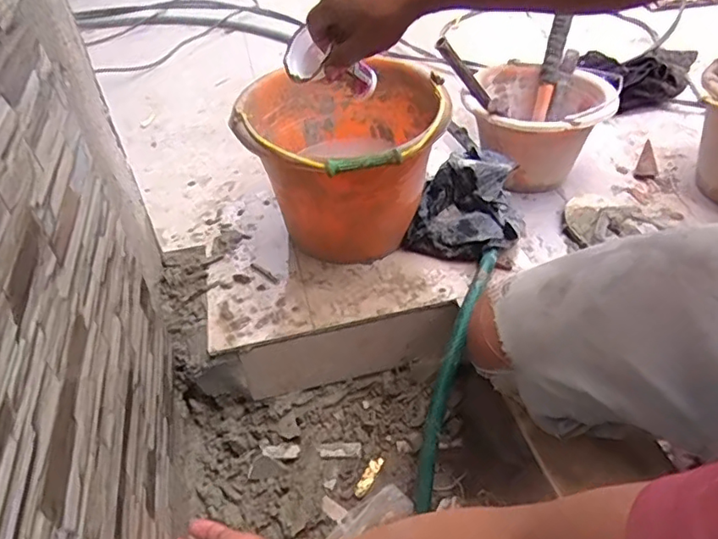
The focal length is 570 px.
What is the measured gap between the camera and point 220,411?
741 millimetres

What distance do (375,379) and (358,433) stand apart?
0.245 feet

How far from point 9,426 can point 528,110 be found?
1.03 m

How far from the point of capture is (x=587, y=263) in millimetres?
502

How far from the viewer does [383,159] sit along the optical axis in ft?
1.92

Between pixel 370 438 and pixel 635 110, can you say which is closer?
pixel 370 438

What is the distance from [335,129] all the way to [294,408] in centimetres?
41.1

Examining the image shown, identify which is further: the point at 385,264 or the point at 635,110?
the point at 635,110

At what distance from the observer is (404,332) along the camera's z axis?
0.73 meters

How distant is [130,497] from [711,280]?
0.48m

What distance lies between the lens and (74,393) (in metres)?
0.37

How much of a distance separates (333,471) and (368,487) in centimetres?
5.0

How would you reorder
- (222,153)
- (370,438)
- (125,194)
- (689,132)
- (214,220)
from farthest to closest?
(689,132) > (222,153) > (214,220) > (370,438) > (125,194)

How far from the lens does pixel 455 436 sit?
0.74m

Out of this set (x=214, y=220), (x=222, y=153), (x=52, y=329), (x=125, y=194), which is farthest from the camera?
(x=222, y=153)

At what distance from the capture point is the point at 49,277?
1.214 ft

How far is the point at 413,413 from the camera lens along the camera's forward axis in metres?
0.76

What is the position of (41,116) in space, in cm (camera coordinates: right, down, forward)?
(-23.3, -11.2, 41.7)

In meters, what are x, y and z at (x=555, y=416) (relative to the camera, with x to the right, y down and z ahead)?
(0.179, 0.134, 0.520)

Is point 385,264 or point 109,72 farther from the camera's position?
point 109,72

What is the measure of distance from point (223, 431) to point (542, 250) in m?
0.56

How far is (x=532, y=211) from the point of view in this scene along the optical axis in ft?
3.30

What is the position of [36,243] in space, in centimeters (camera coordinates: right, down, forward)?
(-20.6, -1.7, 36.4)
